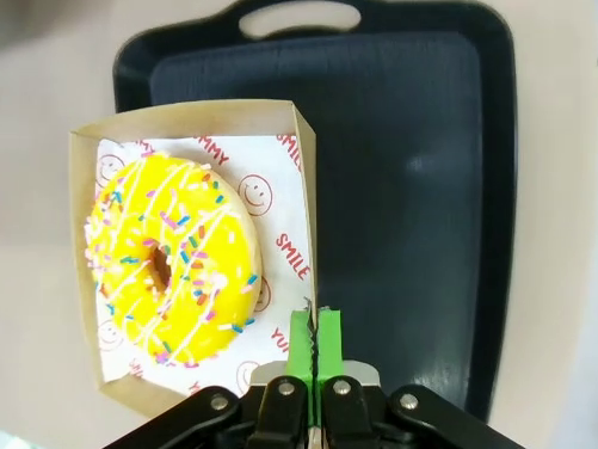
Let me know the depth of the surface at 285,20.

Roughly 28 centimetres.

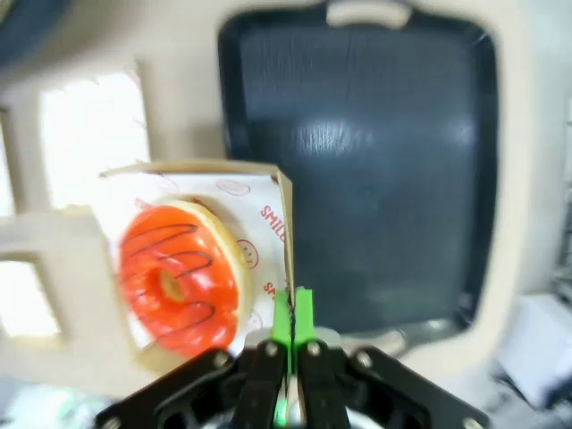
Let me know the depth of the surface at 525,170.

Roughly 33 centimetres.

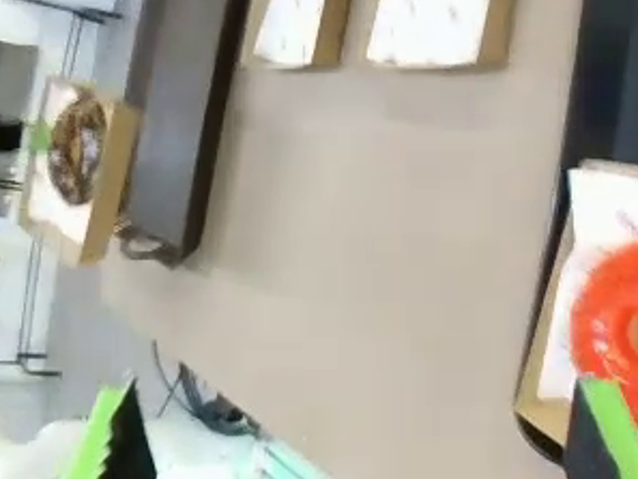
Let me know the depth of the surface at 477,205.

Roughly 50 centimetres.

